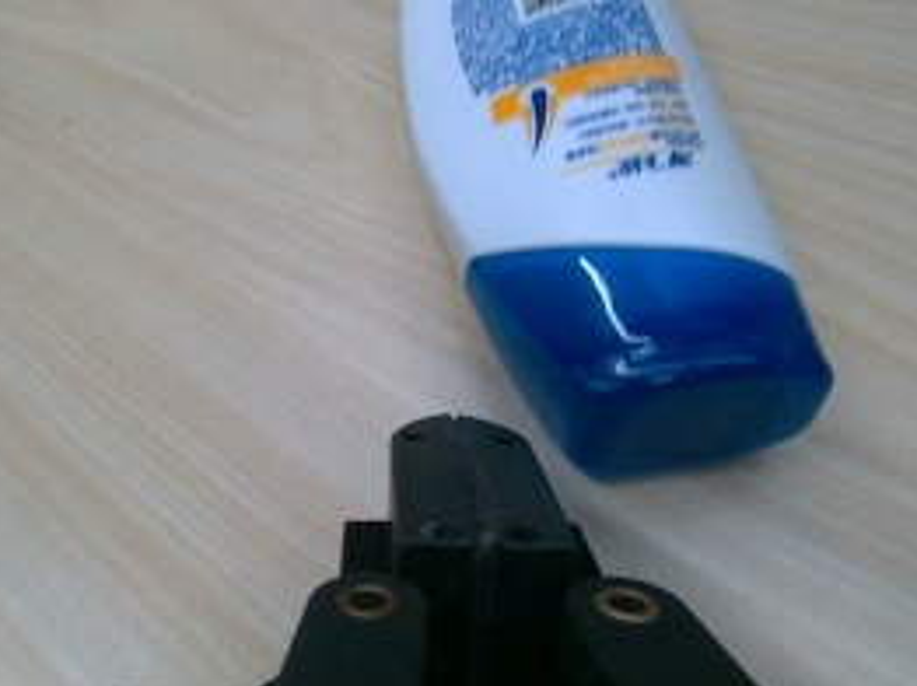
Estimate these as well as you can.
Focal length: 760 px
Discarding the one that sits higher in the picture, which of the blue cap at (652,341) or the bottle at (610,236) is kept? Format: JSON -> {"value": "the blue cap"}
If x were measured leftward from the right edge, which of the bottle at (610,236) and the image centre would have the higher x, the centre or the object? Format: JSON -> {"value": "the centre"}
